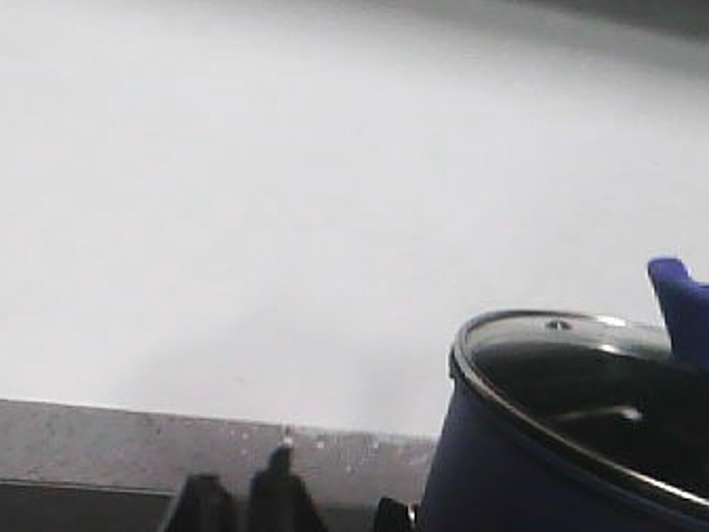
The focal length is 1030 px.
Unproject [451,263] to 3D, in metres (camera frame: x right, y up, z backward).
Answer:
(0.058, 0.001, -0.632)

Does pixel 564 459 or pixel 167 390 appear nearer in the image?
pixel 564 459

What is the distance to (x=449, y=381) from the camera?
0.661 meters

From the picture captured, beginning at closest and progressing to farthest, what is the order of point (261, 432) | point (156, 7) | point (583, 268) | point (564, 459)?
point (564, 459) < point (156, 7) < point (261, 432) < point (583, 268)

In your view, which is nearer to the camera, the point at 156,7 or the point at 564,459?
the point at 564,459

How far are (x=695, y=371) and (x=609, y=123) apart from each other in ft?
0.956

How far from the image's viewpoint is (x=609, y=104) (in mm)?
629

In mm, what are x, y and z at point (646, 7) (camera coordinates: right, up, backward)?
(166, 148, -617)

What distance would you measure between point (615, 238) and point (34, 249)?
35.1cm

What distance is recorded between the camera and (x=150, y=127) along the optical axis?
0.546 metres

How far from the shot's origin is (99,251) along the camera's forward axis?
1.838ft

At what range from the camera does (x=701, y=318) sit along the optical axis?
35.2 cm

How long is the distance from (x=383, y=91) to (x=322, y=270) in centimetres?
10.9

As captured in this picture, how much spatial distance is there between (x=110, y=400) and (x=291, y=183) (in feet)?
0.539

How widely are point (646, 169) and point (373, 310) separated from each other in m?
0.186

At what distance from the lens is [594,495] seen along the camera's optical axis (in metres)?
0.316

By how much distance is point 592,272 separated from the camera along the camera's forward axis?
2.180ft

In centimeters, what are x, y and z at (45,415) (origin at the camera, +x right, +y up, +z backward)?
(-17.2, -8.3, -56.5)

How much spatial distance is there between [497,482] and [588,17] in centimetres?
34.6

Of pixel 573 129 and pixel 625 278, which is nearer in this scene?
pixel 573 129

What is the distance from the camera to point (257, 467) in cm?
57.3

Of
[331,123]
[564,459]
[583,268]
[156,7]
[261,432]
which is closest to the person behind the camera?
[564,459]

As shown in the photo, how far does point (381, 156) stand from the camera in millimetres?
595
